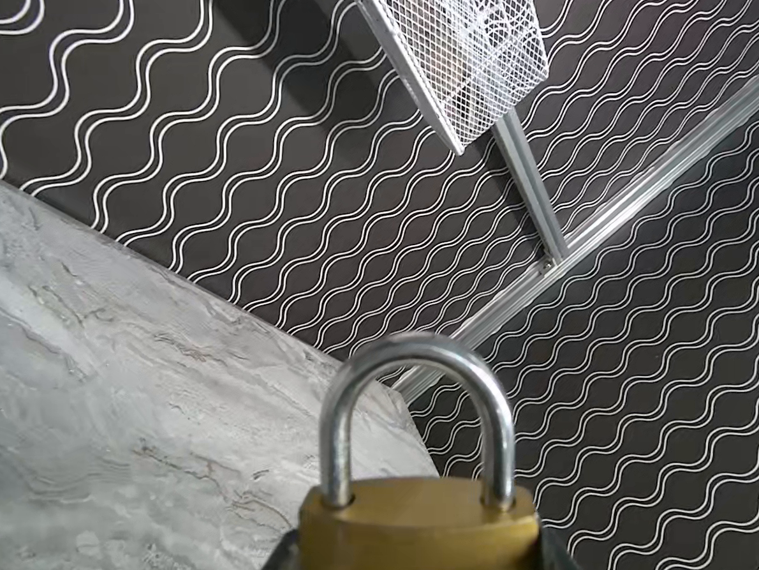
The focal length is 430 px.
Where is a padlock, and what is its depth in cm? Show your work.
Position in the image: (416, 549)
Opposite edges: (299, 522), (537, 522)
Apparent size = 537 - 299 = 238 px
True size: about 4.6 cm
Distance = focal length * true size / apparent size = 430 * 4.6 / 238 = 8.3 cm
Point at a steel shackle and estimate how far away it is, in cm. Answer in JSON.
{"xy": [432, 350], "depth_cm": 8.1}
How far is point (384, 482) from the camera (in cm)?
9.4
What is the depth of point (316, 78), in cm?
44.5
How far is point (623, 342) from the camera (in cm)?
72.2
